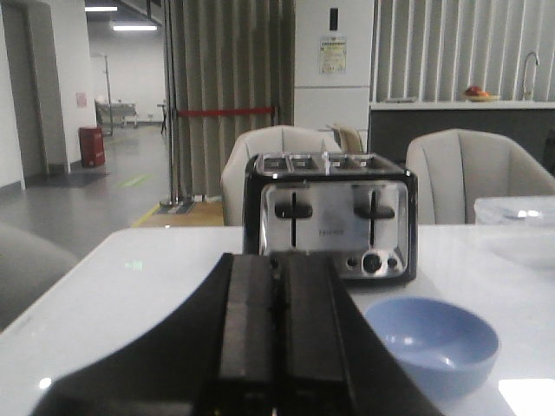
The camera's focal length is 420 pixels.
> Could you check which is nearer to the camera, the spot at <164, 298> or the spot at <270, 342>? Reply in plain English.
The spot at <270, 342>.
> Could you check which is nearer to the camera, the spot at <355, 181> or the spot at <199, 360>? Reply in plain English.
The spot at <199, 360>.
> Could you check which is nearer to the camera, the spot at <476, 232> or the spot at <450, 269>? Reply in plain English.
The spot at <450, 269>.
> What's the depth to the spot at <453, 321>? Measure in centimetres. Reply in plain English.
I'd estimate 47.8 cm.
